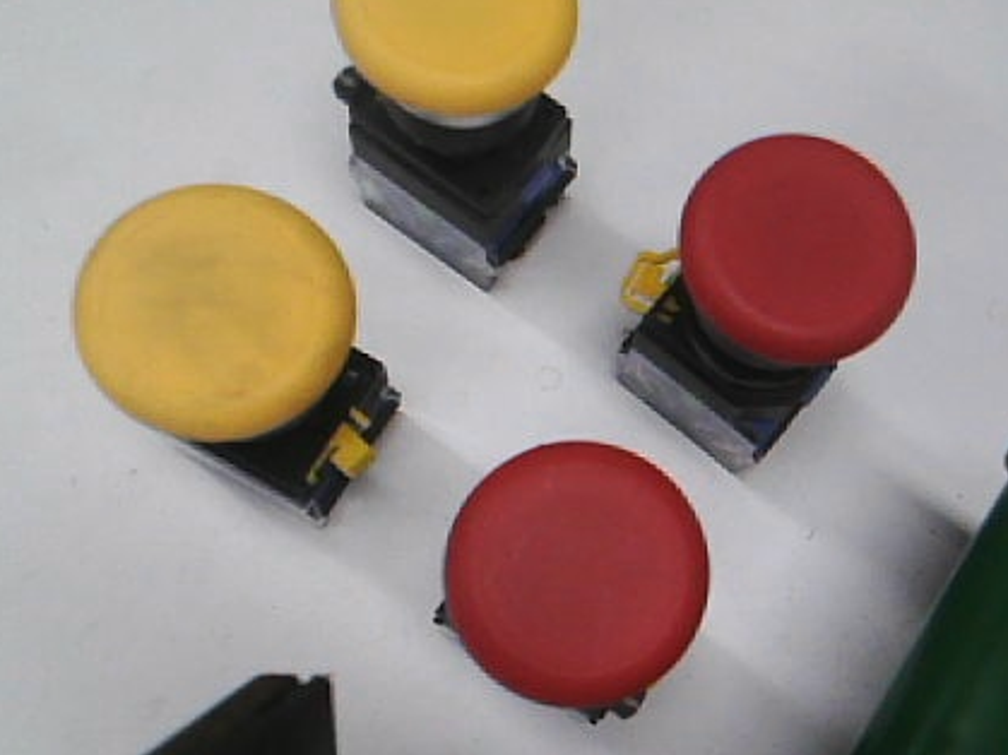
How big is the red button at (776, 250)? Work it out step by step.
Physical size ≈ 3.8 cm
Edges: (682, 250), (915, 250)
Apparent size = 915 - 682 = 233 px
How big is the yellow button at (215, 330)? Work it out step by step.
Physical size ≈ 3.8 cm
Edges: (215, 186), (215, 441)
Apparent size = 441 - 186 = 255 px
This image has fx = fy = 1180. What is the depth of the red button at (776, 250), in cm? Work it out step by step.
Distance = focal length · physical size / apparent size = 1180 · 3.8 / 233 = 19.2 cm
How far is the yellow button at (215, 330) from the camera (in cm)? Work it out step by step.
Distance = focal length · physical size / apparent size = 1180 · 3.8 / 255 = 17.6 cm
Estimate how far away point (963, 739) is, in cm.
17.6
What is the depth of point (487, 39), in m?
0.18
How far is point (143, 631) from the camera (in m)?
0.23
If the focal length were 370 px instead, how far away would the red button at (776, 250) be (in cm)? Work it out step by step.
Distance = focal length · physical size / apparent size = 370 · 3.8 / 233 = 6.0 cm
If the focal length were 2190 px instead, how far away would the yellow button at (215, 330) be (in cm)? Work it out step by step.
Distance = focal length · physical size / apparent size = 2190 · 3.8 / 255 = 32.6 cm
